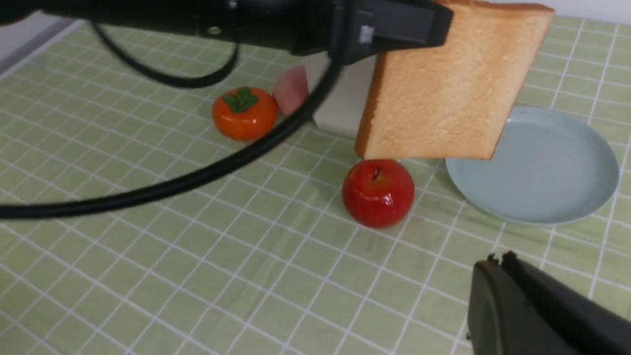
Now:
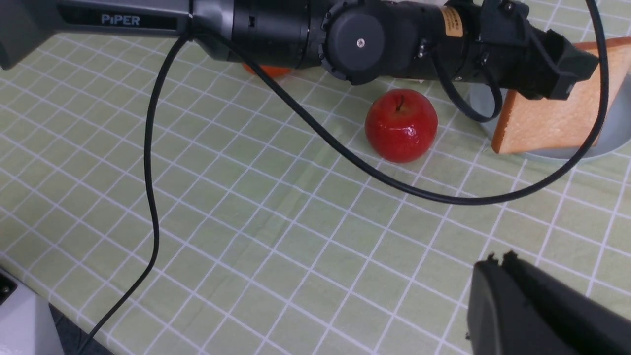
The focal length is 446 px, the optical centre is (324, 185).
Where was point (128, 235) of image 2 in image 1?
[93, 311]
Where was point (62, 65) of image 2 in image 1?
[35, 130]
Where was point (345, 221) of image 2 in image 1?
[322, 290]
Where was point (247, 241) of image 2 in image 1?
[220, 314]
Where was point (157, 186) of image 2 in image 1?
[127, 256]
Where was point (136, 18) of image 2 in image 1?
moved
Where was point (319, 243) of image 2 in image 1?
[296, 315]
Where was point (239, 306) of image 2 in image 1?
out of view
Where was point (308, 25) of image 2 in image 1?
moved
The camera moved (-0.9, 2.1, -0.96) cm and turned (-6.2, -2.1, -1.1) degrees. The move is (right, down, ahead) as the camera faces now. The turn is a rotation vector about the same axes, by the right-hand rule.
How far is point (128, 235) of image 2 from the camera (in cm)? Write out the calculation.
Same point in image 1: (93, 311)
Lens distortion: small
Without the rotation = (93, 311) rotated by (6.2, 2.1, 1.1) degrees = (117, 254)
Parallax in y = 254 - 235 = 19 px
Pixels from centre = 254 - 185 = 69 px
Depth = (focal length × move down - pixels from centre × move ahead) / parallax = (446 × 2.1 - 69 × (-0.96)) / 19 = (936.6 - (-66.24)) / 19 = 1002.84 / 19 = 52.8 cm
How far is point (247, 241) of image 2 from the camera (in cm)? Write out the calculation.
Same point in image 1: (220, 314)
Lens distortion: small
Without the rotation = (220, 314) rotated by (6.2, 2.1, 1.1) degrees = (238, 261)
Parallax in y = 261 - 241 = 20 px
Pixels from centre = 261 - 185 = 76 px
Depth = (focal length × move down - pixels from centre × move ahead) / parallax = (446 × 2.1 - 76 × (-0.96)) / 20 = (936.6 - (-72.96)) / 20 = 1009.56 / 20 = 50.5 cm
